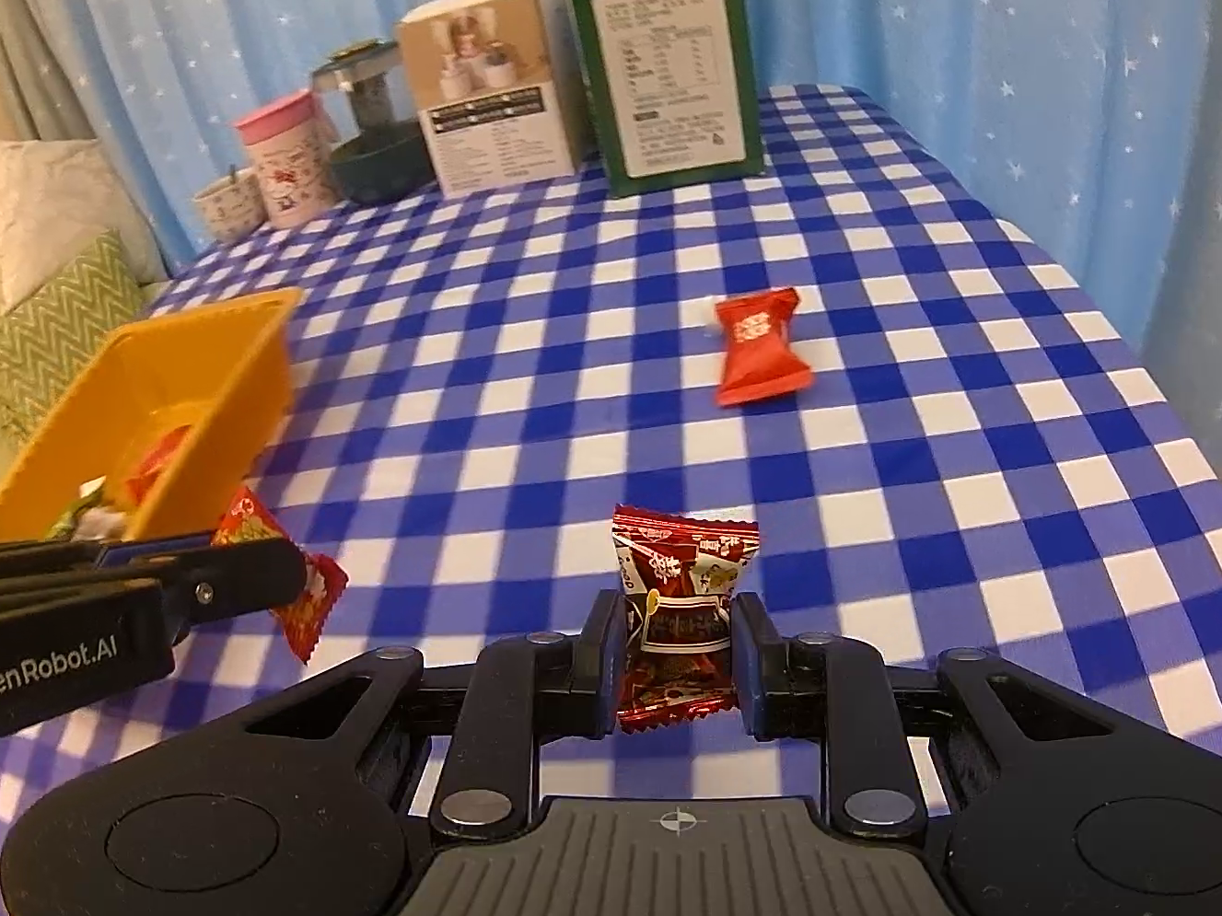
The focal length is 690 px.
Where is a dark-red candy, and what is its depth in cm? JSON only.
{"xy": [682, 591], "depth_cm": 13.9}
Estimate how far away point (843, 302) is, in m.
0.391
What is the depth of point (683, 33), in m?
0.446
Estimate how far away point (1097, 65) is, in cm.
62.3
